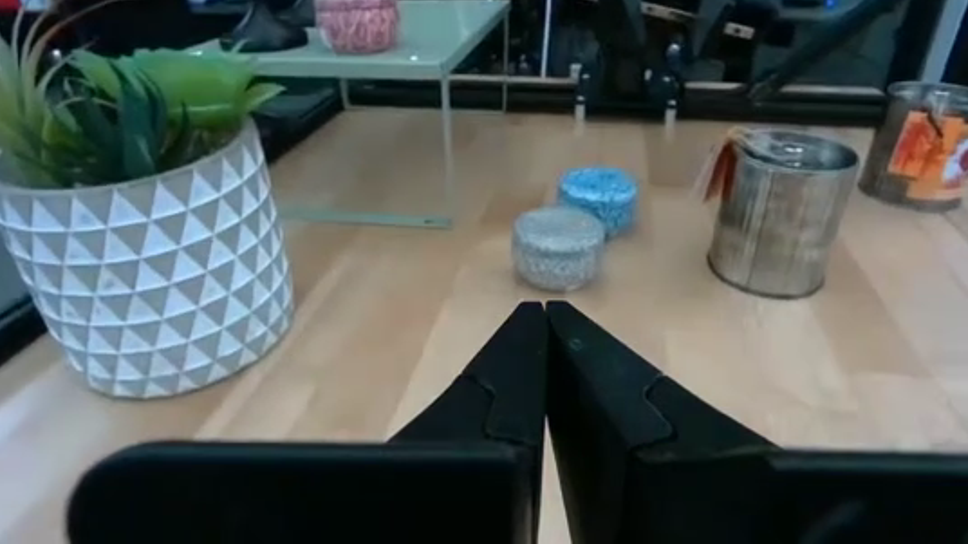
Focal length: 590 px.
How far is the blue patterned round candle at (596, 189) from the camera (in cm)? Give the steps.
True span: about 6.2 cm
Edges: (569, 171), (634, 214)
Span in pixels = sqrt((634 - 569)^2 + (214 - 171)^2) = 78 px
Distance = focal length * true span / span in pixels = 590 * 6.2 / 78 = 46.9 cm
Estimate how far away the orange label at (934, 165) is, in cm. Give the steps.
True span: about 6.7 cm
Edges: (930, 199), (942, 117)
Span in pixels = sqrt((942 - 930)^2 + (199 - 117)^2) = 83 px
Distance = focal length * true span / span in pixels = 590 * 6.7 / 83 = 47.6 cm
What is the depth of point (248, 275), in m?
0.31
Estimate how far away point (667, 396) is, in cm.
6.8
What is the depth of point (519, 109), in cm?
74.1
